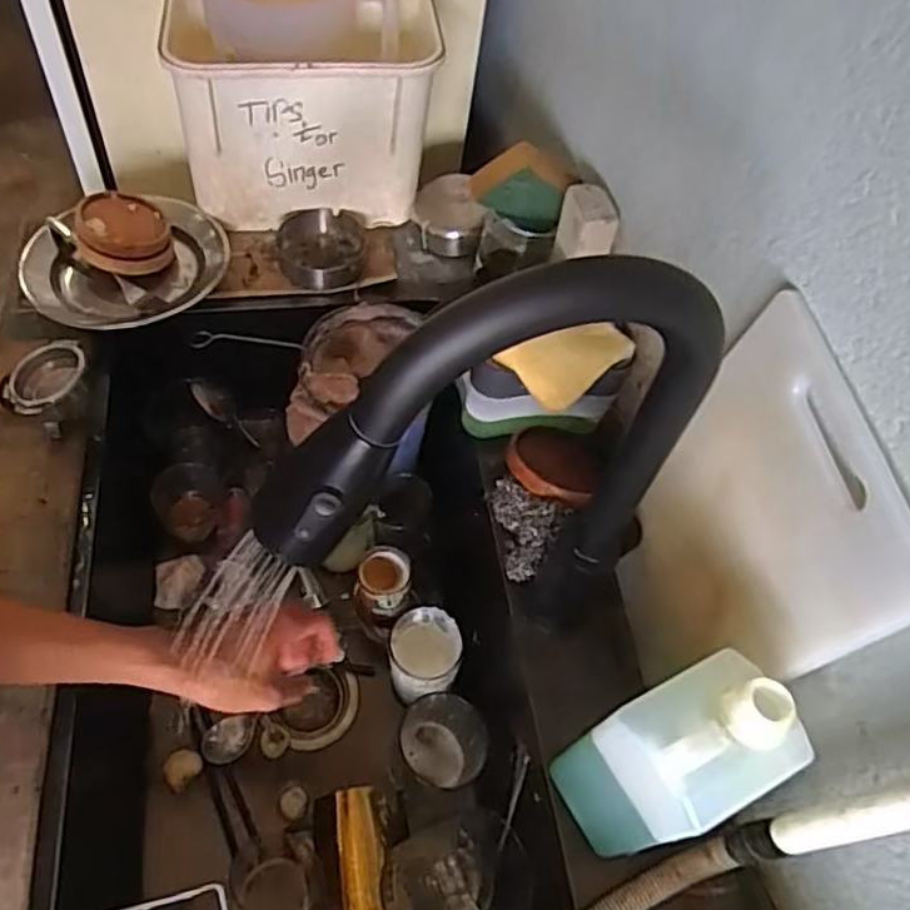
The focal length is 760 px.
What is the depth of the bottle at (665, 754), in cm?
45.7
